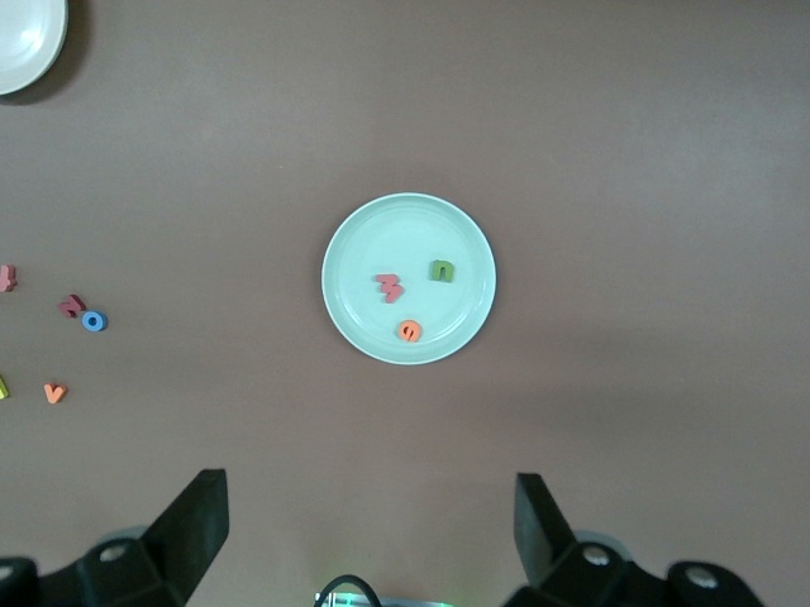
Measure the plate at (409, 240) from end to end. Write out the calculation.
Physical size ~ 19.7 cm
Opposite edges: (326, 251), (489, 305)
Size in pixels = sqrt((489 - 326)**2 + (305 - 251)**2) = 172 px
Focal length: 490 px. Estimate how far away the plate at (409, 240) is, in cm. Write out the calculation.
Depth = focal length * physical size / size in pixels = 490 * 19.7 / 172 = 56.1 cm
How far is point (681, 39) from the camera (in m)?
0.524
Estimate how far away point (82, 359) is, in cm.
61.0
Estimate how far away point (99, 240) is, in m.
0.577
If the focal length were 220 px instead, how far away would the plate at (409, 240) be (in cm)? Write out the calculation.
Depth = focal length * physical size / size in pixels = 220 * 19.7 / 172 = 25.2 cm
